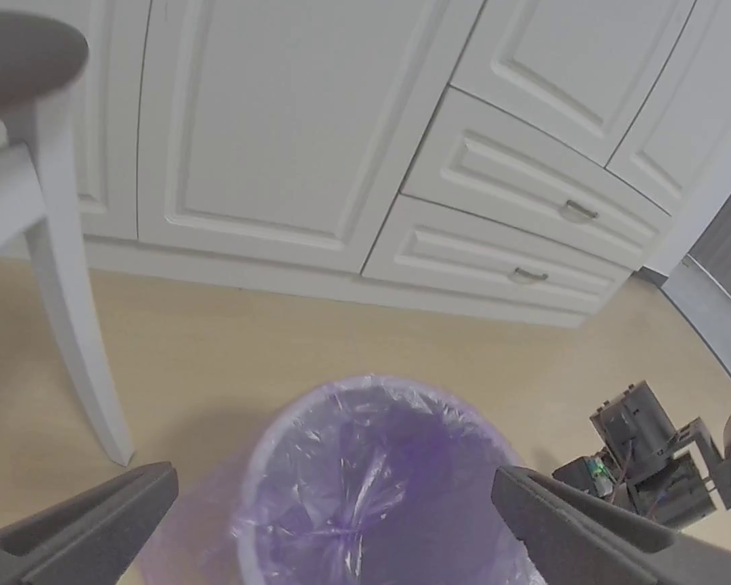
Give the 3D distance separating the spot at (x=291, y=389) and the spot at (x=295, y=24). I need it in m. Round it. Number only. 0.51
Give the 3D distance separating the spot at (x=86, y=509) and the spot at (x=291, y=124). I need it in m. Round it. Number only. 0.49
Give the 3D distance separating the spot at (x=182, y=109) and the spot at (x=528, y=526). I need it in m. Round it. Number only. 0.52
